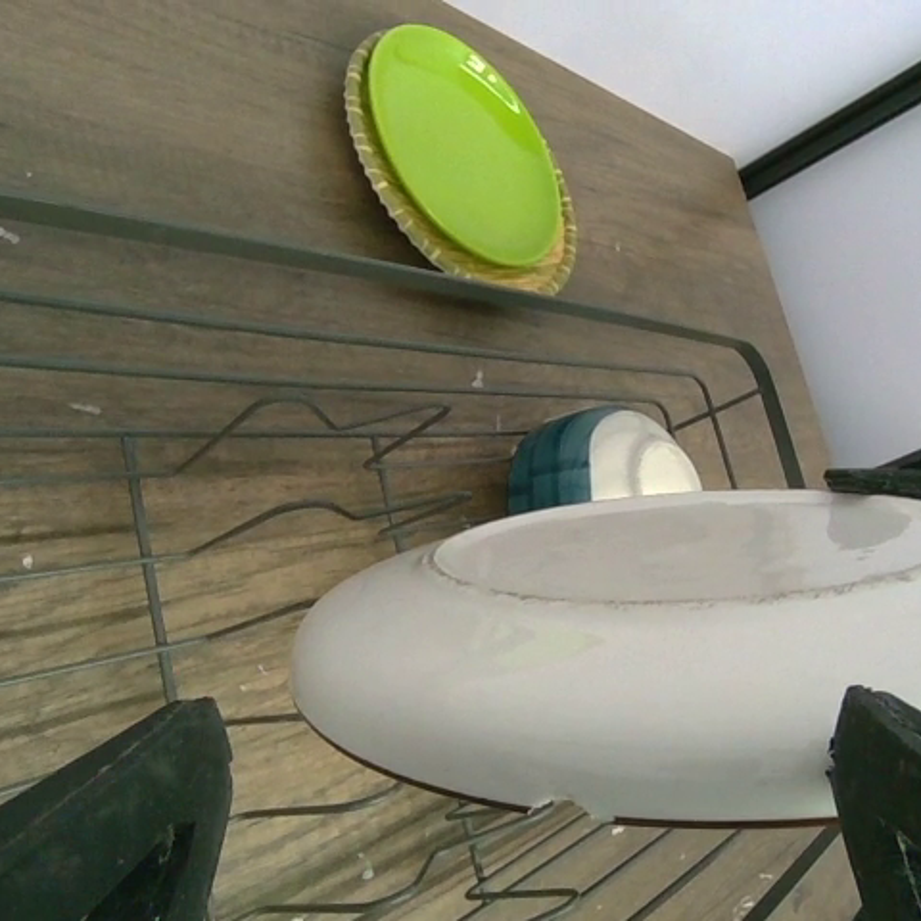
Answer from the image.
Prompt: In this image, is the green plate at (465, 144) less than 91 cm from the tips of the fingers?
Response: yes

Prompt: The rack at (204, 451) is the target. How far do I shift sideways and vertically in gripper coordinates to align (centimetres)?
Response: left 12.9 cm, then down 4.8 cm

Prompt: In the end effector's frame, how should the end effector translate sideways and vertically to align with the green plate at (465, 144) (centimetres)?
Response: left 3.8 cm, then up 5.8 cm

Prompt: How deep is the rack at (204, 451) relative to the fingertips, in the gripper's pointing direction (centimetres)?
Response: 20.2 cm

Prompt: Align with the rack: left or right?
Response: left

